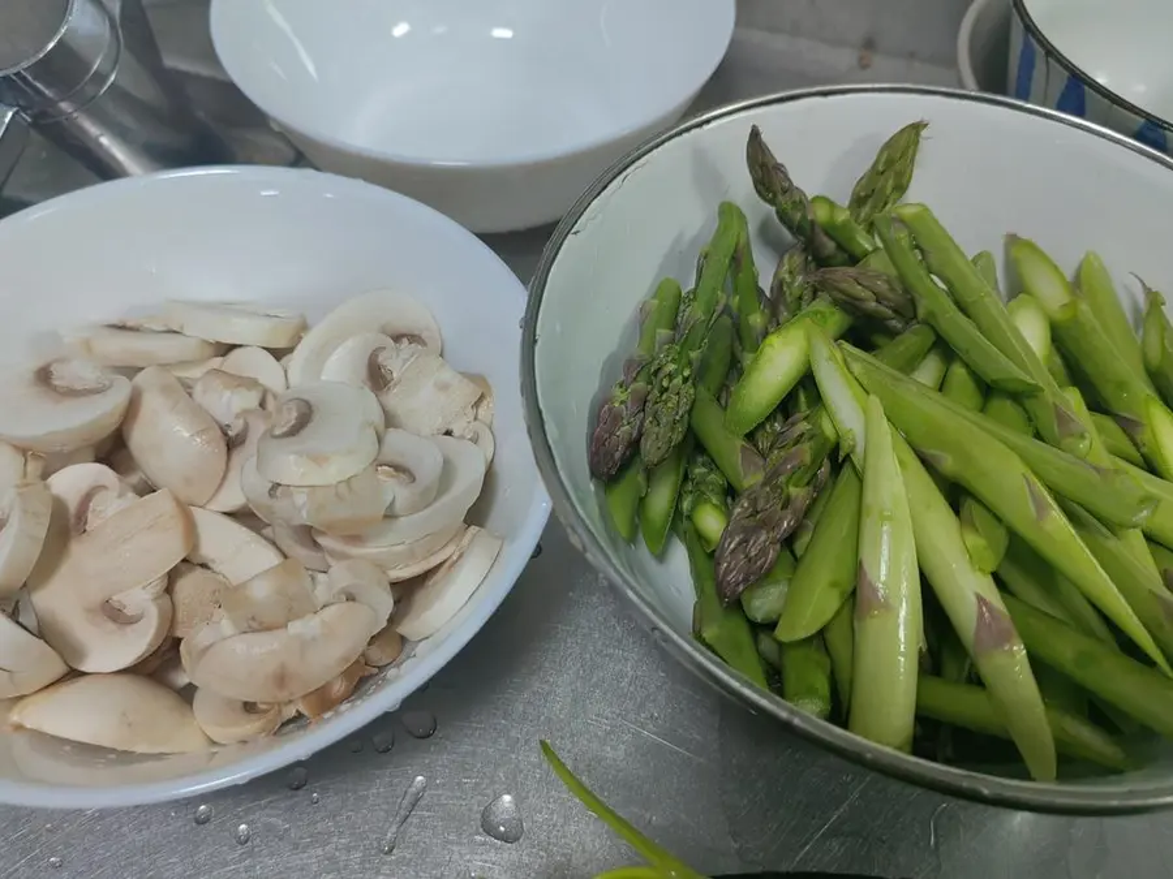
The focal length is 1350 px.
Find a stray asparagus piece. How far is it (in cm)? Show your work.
Location: (885, 598)
Endpoints: (875, 397), (890, 746)
Apparent size = √((890 − 875)² + (746 − 397)²) = 349 px
Actual size ≈ 6.8 cm
Distance = focal length × actual size ÷ apparent size = 1350 × 6.8 ÷ 349 = 26.3 cm
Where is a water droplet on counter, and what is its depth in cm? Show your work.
Location: (404, 811)
Endpoints: (383, 853), (422, 776)
Apparent size = √((422 − 383)² + (853 − 776)²) = 86 px
Actual size ≈ 2.0 cm
Distance = focal length × actual size ÷ apparent size = 1350 × 2.0 ÷ 86 = 31.4 cm
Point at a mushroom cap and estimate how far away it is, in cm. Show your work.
Location: (112, 714)
Endpoints: (18, 703), (198, 727)
Apparent size = √((198 − 18)² + (727 − 703)²) = 182 px
Actual size ≈ 3.8 cm
Distance = focal length × actual size ÷ apparent size = 1350 × 3.8 ÷ 182 = 28.2 cm
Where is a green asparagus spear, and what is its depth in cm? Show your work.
Location: (952, 572)
Endpoints: (815, 334), (1053, 775)
Apparent size = √((1053 − 815)² + (775 − 334)²) = 501 px
Actual size ≈ 9.9 cm
Distance = focal length × actual size ÷ apparent size = 1350 × 9.9 ÷ 501 = 26.7 cm
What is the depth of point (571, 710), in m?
0.327
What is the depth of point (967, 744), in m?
0.277
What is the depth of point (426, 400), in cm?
32.5
